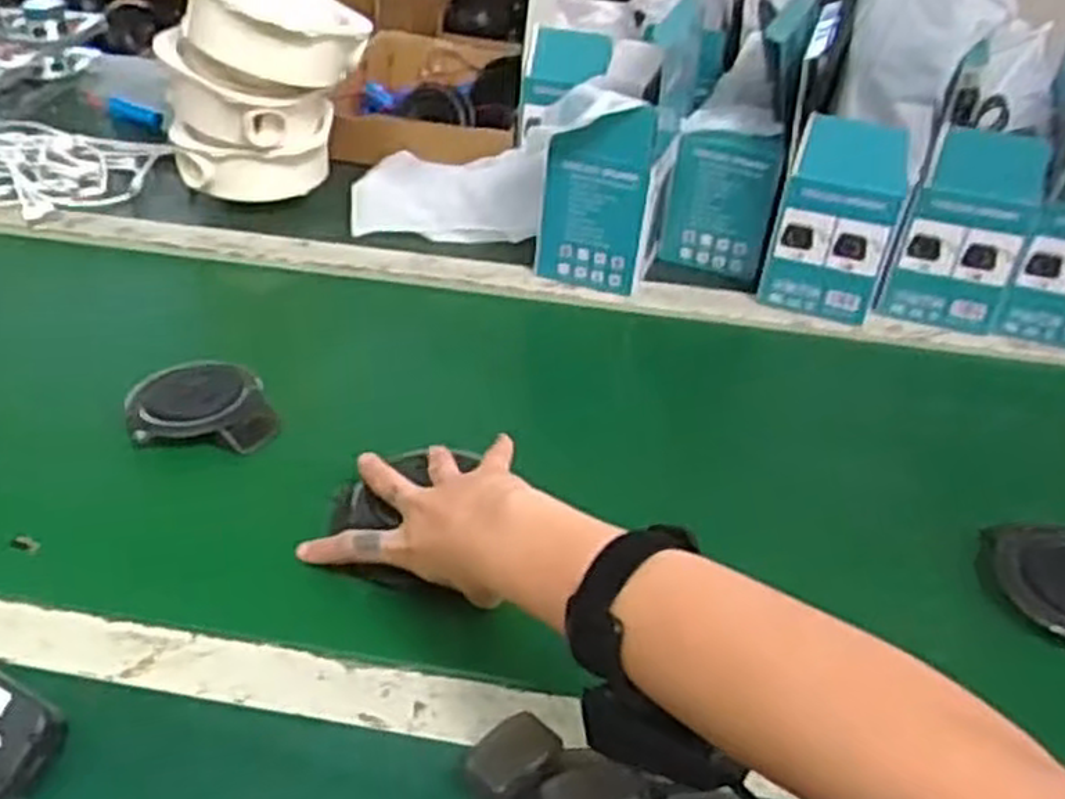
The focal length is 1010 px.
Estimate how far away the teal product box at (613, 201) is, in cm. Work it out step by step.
Edge pixels: (641, 104), (597, 291)
Real size ≈ 15.2 cm
Apparent size = √((641 - 597)² + (291 - 104)²) = 192 px
Depth = focal length · real size / apparent size = 1010 · 15.2 / 192 = 80.0 cm
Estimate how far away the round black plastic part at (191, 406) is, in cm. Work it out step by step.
Edge pixels: (123, 407), (278, 418)
Real size ≈ 10.4 cm
Apparent size = √((278 - 123)² + (418 - 407)²) = 155 px
Depth = focal length · real size / apparent size = 1010 · 10.4 / 155 = 67.8 cm
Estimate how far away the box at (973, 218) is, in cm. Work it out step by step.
Edge pixels: (1002, 134), (929, 327)
Real size ≈ 15.5 cm
Apparent size = √((1002 - 929)² + (327 - 134)²) = 206 px
Depth = focal length · real size / apparent size = 1010 · 15.5 / 206 = 76.0 cm
